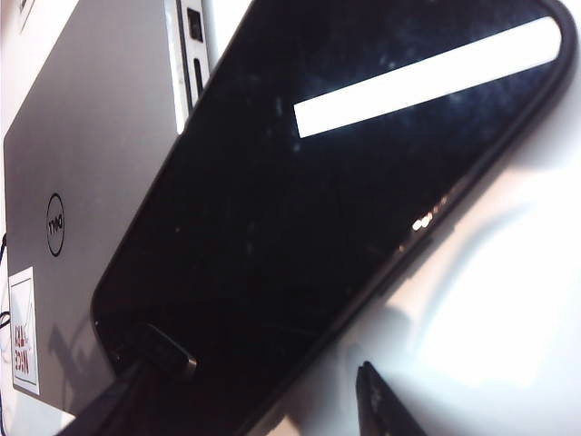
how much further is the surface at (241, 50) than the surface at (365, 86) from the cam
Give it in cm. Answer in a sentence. With the surface at (365, 86) set to zero depth, the surface at (241, 50) sits at 2.6 cm.
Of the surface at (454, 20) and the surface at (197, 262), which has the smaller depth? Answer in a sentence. The nearer to the camera, of the surface at (454, 20) and the surface at (197, 262), is the surface at (454, 20).
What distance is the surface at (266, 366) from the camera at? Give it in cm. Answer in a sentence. In this image, the depth of the surface at (266, 366) is roughly 10.8 cm.
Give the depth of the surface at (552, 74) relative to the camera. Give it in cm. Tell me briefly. The depth of the surface at (552, 74) is 7.1 cm.
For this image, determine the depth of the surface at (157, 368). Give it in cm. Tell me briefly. The surface at (157, 368) sits 13.4 cm from the camera.
